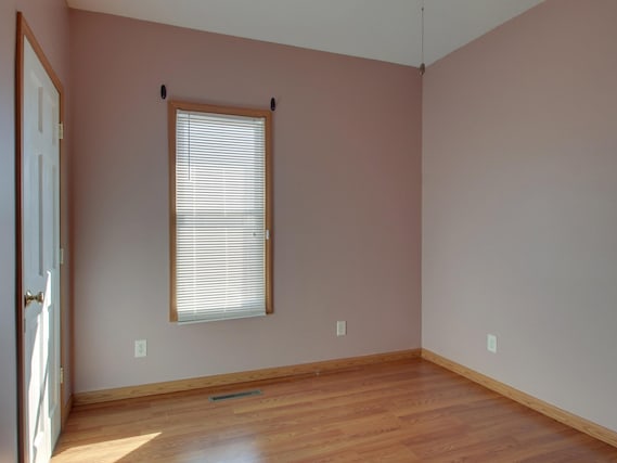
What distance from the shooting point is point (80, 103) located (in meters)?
2.80

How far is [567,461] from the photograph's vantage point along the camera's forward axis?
214 centimetres

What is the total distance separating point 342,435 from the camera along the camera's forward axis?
2412mm

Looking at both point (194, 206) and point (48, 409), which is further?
point (194, 206)

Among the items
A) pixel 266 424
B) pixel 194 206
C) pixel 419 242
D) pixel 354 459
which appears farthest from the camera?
pixel 419 242

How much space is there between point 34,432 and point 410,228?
3.08 metres

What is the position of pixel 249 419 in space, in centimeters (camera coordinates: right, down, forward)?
(-38, 121, 263)

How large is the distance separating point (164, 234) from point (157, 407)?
1.20m

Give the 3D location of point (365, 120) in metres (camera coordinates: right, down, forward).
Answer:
(0.51, -0.98, 3.60)

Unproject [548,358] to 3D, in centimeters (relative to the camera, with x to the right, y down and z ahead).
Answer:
(158, 84, 266)

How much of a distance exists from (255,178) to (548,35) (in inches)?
88.9

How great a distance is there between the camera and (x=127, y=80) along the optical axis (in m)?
2.90

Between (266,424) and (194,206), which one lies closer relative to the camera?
(266,424)

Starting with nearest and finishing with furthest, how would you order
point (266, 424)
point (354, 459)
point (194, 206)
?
point (354, 459) < point (266, 424) < point (194, 206)

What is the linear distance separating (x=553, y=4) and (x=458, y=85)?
35.1 inches

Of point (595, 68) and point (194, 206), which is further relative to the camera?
point (194, 206)

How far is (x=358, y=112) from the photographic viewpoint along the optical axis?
11.7ft

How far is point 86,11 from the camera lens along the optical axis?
279cm

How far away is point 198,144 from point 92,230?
963mm

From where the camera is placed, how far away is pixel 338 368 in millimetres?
3519

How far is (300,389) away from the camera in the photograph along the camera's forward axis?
10.1 ft

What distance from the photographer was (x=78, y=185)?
2.79 metres

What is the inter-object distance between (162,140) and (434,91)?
2.41 meters
